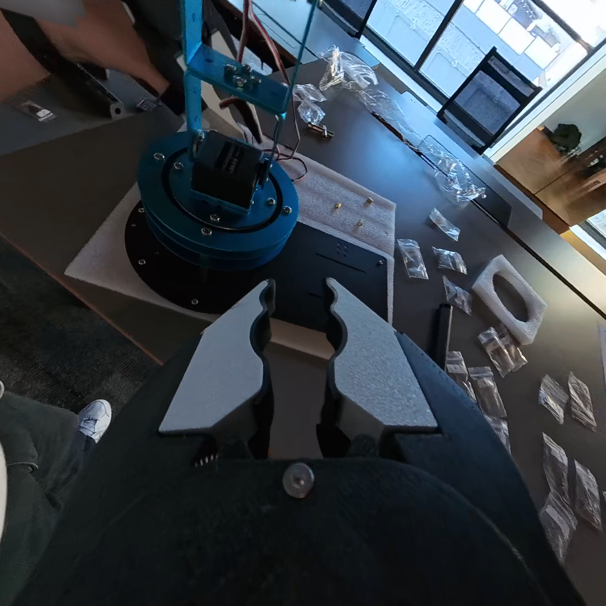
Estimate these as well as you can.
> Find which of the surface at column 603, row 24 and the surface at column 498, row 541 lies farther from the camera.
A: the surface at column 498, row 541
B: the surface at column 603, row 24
B
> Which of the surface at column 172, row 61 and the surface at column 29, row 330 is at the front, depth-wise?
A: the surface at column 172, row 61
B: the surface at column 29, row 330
A
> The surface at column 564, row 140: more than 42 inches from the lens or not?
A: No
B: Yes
B
